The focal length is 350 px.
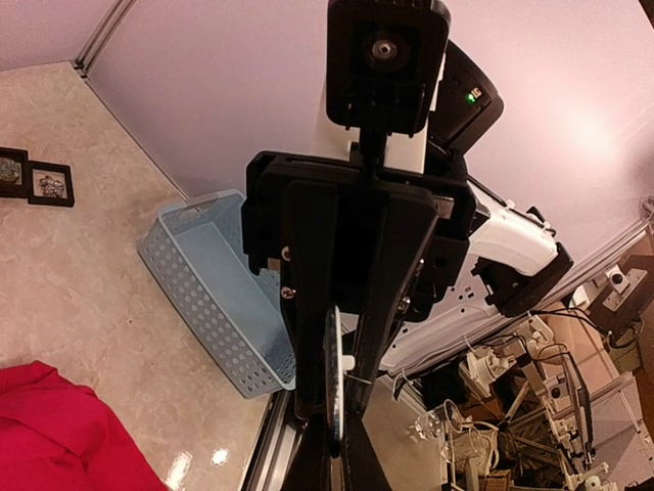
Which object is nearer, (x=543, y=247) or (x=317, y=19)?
(x=543, y=247)

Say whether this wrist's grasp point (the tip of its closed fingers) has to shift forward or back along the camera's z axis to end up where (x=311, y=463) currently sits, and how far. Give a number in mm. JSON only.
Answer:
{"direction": "back", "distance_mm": 22}

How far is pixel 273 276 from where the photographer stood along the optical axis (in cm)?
62.7

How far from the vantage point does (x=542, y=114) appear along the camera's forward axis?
1.718 feet

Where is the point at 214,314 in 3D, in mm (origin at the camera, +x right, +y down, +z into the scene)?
(-142, 92, 436)

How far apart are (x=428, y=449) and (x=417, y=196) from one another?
0.831 metres

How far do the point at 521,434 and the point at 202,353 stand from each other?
11.924ft

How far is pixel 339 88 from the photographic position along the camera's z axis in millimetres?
106

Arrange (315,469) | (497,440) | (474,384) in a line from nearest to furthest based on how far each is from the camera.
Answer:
1. (315,469)
2. (474,384)
3. (497,440)

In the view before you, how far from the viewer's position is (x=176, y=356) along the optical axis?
423 millimetres

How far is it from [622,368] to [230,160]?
4504 mm

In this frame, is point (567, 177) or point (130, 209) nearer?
point (130, 209)

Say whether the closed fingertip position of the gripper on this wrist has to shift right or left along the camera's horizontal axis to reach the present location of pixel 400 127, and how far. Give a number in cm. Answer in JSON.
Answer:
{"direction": "right", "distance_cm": 2.5}

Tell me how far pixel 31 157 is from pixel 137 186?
0.624 ft

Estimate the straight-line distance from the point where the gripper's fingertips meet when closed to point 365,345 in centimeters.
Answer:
2.7

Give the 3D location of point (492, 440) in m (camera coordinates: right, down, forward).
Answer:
(0.696, 0.827, 1.230)

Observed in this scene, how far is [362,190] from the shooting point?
0.437 ft

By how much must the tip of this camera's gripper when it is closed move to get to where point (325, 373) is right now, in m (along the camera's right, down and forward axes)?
(0.000, -0.016, 0.003)

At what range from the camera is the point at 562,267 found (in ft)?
1.193

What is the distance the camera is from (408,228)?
0.120 m

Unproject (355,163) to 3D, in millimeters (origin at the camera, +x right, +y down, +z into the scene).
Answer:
(13, -34, 151)

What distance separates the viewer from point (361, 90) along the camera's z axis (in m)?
0.105

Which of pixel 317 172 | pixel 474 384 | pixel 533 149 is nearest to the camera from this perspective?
pixel 317 172

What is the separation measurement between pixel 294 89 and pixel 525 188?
45.3 centimetres

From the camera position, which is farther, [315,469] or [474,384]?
[474,384]

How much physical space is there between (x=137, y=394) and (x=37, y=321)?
14.2 centimetres

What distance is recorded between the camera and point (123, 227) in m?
0.465
